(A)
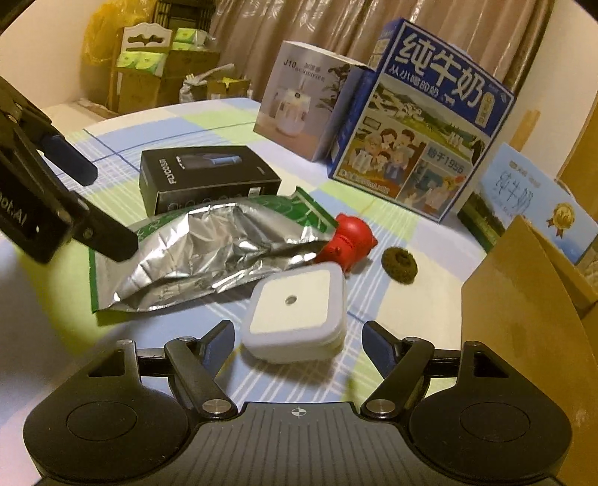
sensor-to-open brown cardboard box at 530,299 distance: 6.4 in
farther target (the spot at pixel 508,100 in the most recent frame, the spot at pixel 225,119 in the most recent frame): The spot at pixel 225,119 in the most recent frame
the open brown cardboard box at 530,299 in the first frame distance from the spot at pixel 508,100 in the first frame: 13.3 in
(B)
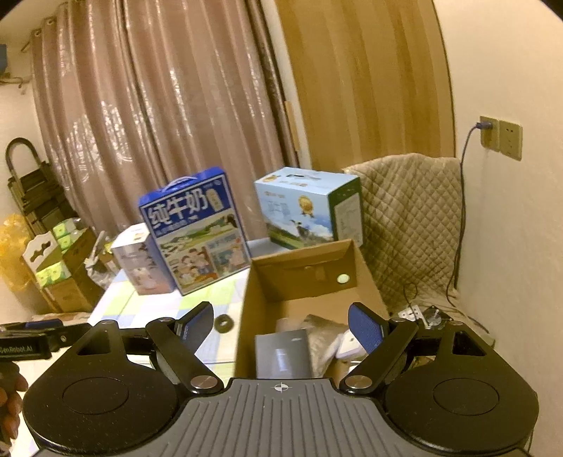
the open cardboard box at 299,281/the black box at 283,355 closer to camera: The black box
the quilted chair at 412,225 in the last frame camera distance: 29.8 in
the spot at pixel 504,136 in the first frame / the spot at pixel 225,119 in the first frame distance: 43.0 in
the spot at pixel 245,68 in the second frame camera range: 48.2 in
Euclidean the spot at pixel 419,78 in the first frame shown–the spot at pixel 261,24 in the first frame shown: 57.7 in
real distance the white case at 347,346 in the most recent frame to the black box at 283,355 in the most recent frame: 4.7 in
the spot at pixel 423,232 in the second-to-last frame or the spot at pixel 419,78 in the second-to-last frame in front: The spot at pixel 419,78 in the second-to-last frame
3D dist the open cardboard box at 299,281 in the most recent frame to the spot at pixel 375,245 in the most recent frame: 13.2 in
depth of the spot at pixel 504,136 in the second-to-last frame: 33.4 in
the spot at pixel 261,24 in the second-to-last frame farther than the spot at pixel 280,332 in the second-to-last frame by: 40.7 in
